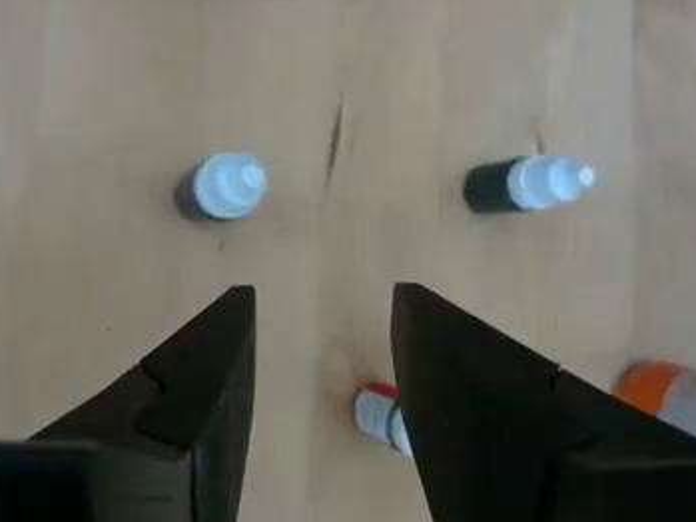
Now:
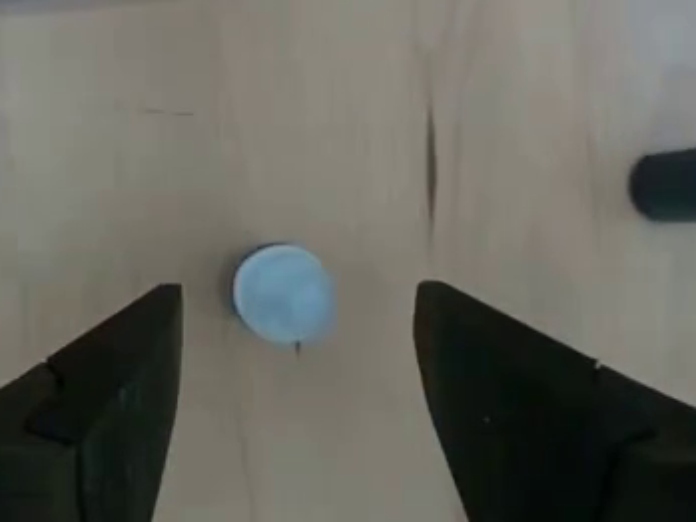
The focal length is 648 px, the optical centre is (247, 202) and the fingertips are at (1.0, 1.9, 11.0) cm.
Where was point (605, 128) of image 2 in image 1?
[452, 141]
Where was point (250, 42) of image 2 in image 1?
[227, 30]
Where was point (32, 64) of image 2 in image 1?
[74, 9]
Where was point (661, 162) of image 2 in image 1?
[484, 170]
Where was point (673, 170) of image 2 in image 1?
[489, 176]
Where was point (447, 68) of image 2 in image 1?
[355, 79]
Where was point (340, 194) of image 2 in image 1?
[269, 149]
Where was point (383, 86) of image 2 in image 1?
[311, 82]
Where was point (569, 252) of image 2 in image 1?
[417, 221]
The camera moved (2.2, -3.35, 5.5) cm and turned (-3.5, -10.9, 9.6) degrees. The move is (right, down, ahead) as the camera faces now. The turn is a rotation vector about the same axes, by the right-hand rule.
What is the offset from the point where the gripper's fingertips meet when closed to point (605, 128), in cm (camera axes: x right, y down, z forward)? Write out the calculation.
Same point in image 1: (452, 141)
Lens distortion: small
With the camera's turn undone = (452, 141) rotated by (3.5, 10.9, -9.6) degrees = (582, 47)
Shift in y = 47 - 128 = -81 px
Pixels from centre = 47 - 202 = -155 px
Depth = (focal length · move down - pixels from centre · move ahead) / shift = (648 · (-3.35) - (-155) · 5.5) / (-81) = (-2170.8 - (-852.5)) / (-81) = -1318.3 / (-81) = 16.3 cm
Right of the camera = (x - centre x) · depth / focal length = (605 - 247) · 16.3 / 648 = 9.0 cm
Down from the camera = (y - centre y) · depth / focal length = (128 - 202) · 16.3 / 648 = -1.9 cm
From the fingertips = (right, down, depth) - fingertips = (9.0, -1.9, 16.3) - (1.0, 1.9, 11.0) = (8.0, -3.8, 5.3) cm
Would the fingertips close on that exact spot? no
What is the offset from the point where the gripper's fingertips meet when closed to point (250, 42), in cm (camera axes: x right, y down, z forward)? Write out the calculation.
Same point in image 1: (227, 30)
Lens distortion: small
With the camera's turn undone = (227, 30) rotated by (3.5, 10.9, -9.6) degrees = (319, -19)
Shift in x = 319 - 250 = 69 px
Pixels from centre = 319 - 247 = 72 px
Depth = (focal length · move right - pixels from centre · move ahead) / shift = (648 · 2.2 - 72 · 5.5) / 69 = (1425.6 - 396) / 69 = 1029.6 / 69 = 14.9 cm
Right of the camera = (x - centre x) · depth / focal length = (250 - 247) · 14.9 / 648 = 0.1 cm
Down from the camera = (y - centre y) · depth / focal length = (42 - 202) · 14.9 / 648 = -3.7 cm
From the fingertips = (right, down, depth) - fingertips = (0.1, -3.7, 14.9) - (1.0, 1.9, 11.0) = (-0.9, -5.6, 3.9) cm
Would the fingertips close on that exact spot? no
